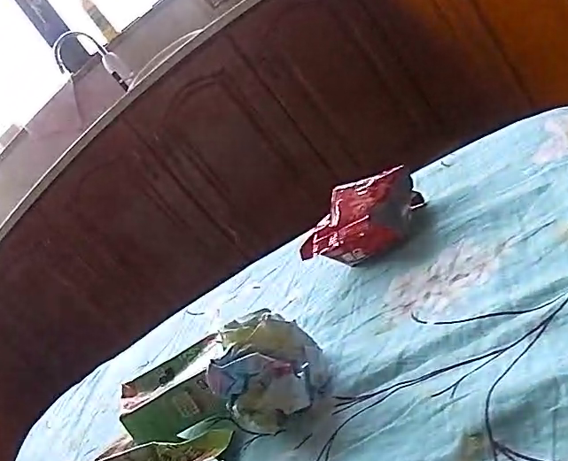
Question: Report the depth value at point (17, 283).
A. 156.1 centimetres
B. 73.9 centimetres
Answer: A

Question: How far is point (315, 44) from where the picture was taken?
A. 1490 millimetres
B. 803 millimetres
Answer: A

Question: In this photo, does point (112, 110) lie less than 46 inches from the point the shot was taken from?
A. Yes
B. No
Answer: B

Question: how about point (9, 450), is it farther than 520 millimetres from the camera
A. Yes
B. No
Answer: A

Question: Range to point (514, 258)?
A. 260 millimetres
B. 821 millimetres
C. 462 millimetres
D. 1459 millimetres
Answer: A

